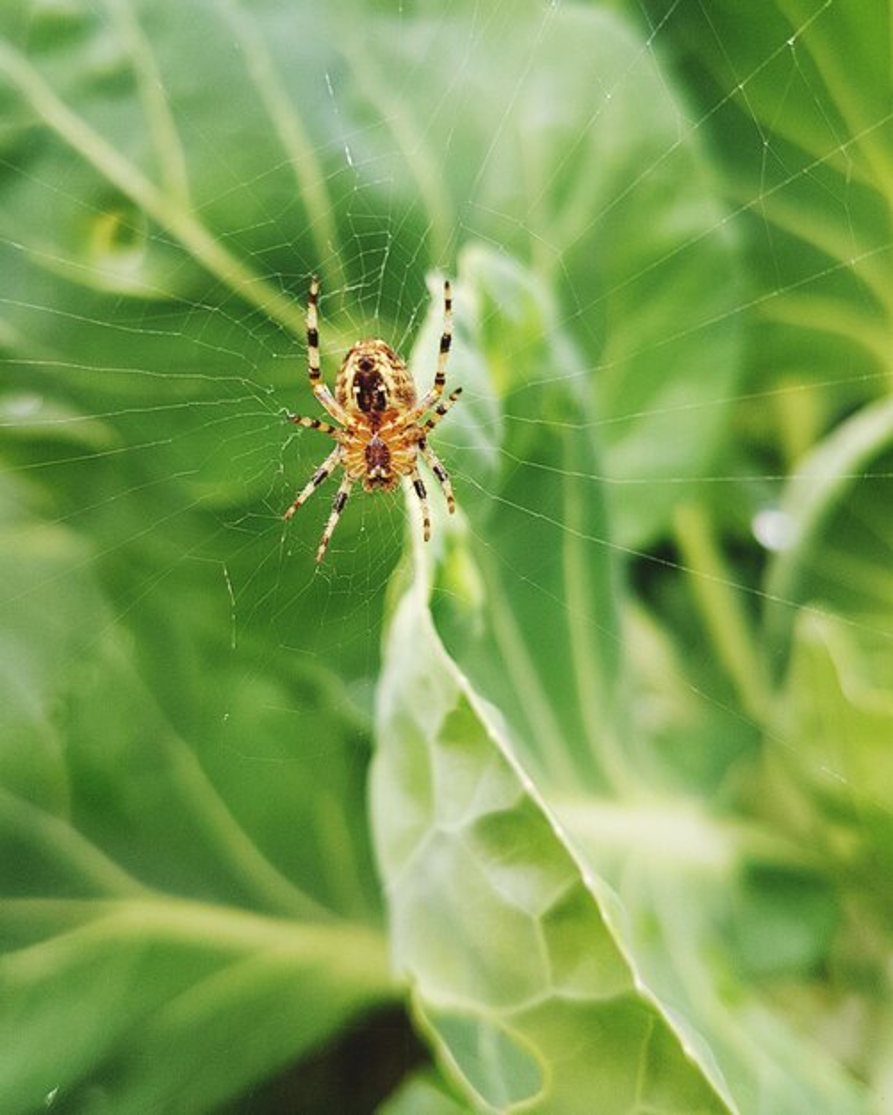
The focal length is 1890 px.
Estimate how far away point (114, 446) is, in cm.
21.9
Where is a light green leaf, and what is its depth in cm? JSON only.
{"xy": [507, 912], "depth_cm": 17.5}
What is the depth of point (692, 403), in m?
0.22
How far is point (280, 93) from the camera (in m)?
0.21
